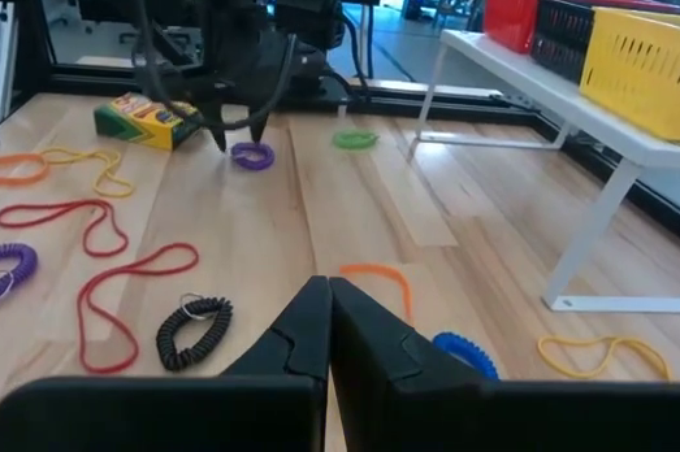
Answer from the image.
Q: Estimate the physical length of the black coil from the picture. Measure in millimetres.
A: 56
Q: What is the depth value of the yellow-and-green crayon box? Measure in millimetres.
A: 459
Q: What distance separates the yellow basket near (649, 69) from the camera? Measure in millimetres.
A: 259
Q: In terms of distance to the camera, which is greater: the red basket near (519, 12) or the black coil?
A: red basket
